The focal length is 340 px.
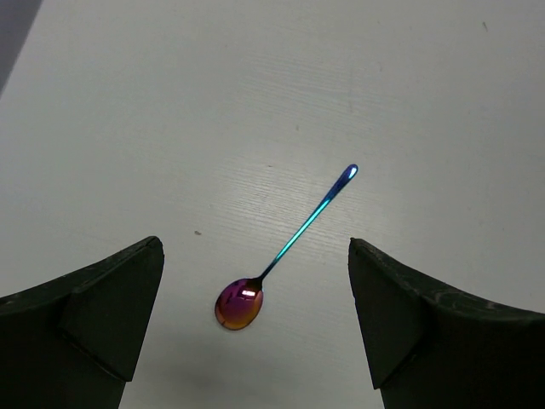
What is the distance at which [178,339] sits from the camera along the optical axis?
0.32 metres

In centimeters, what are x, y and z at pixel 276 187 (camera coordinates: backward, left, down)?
(-34.9, -1.1, -2.2)

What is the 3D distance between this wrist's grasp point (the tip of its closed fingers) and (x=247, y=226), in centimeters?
19.2

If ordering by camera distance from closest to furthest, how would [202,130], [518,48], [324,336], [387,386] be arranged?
[387,386] → [324,336] → [202,130] → [518,48]

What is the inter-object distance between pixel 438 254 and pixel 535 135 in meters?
0.18

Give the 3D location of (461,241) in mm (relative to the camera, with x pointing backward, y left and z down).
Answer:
(-343, -202, 35)

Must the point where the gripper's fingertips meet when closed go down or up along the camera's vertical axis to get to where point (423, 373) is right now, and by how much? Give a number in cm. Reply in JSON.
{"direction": "down", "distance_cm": 2.2}

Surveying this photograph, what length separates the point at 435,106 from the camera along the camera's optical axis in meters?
0.37

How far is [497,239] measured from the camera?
0.34m

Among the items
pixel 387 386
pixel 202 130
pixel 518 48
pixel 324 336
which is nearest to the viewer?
pixel 387 386

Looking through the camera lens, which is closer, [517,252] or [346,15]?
[517,252]

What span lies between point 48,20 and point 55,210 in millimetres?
226

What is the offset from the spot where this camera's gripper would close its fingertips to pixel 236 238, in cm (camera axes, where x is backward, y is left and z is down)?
(-18.9, 2.5, 1.4)

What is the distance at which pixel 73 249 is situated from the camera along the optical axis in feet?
1.09

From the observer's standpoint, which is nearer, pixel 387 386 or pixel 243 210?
pixel 387 386

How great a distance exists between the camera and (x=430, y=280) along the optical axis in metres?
0.09

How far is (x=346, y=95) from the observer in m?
0.37

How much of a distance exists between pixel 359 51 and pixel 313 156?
13.8 centimetres

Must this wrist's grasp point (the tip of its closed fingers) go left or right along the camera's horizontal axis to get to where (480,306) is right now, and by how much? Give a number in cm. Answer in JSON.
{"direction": "right", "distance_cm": 5.4}

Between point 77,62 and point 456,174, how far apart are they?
0.44 metres

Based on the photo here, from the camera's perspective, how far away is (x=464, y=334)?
0.06 m

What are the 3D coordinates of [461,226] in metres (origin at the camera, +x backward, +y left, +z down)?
(-0.345, -0.203, 0.019)

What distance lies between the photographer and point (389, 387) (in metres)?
0.10

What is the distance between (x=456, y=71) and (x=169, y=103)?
12.80 inches

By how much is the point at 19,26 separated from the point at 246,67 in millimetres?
270

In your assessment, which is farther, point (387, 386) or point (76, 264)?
point (76, 264)

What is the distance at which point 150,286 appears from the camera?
0.13 metres
